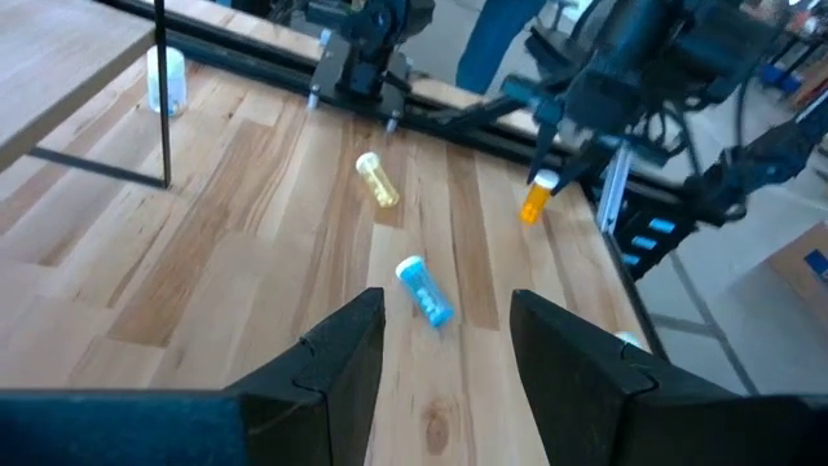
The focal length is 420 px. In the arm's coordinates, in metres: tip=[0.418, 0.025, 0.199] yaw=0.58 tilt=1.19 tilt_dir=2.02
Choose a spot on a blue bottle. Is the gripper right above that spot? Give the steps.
Blue bottle: pixel (412, 272)
Spot straight below the gripper: below the image
Error right in the image ≈ 0.048 m
Error up in the image ≈ 0.191 m
Image right, in the arm's axes = (cos(yaw), sin(yaw)) = (cos(0.58), sin(0.58)) = (0.836, 0.548)
Image up, in the arm's axes = (-sin(yaw), cos(yaw)) = (-0.548, 0.836)
Move = error right · image right + error up · image up = 0.048 · (0.836, 0.548) + 0.191 · (-0.548, 0.836) = (-0.065, 0.186) m
New position = tip + move = (0.418, 0.025) + (-0.065, 0.186) = (0.353, 0.211) m
Length of the move = √((-0.065)² + 0.186²) = 0.197 m
Lined up (within 0.02 m)? 0.197 ≥ 0.02, so no
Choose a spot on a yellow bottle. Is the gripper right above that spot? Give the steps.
Yellow bottle: pixel (369, 167)
Spot straight below the gripper: below the image
Error right in the image ≈ -0.006 m
Error up in the image ≈ 0.328 m
Image right, in the arm's axes = (cos(yaw), sin(yaw)) = (cos(0.58), sin(0.58)) = (0.836, 0.548)
Image up, in the arm's axes = (-sin(yaw), cos(yaw)) = (-0.548, 0.836)
Move = error right · image right + error up · image up = -0.006 · (0.836, 0.548) + 0.328 · (-0.548, 0.836) = (-0.185, 0.271) m
New position = tip + move = (0.418, 0.025) + (-0.185, 0.271) = (0.233, 0.296) m
Length of the move = √((-0.185)² + 0.271²) = 0.328 m
Lined up (within 0.02 m)? 0.328 ≥ 0.02, so no
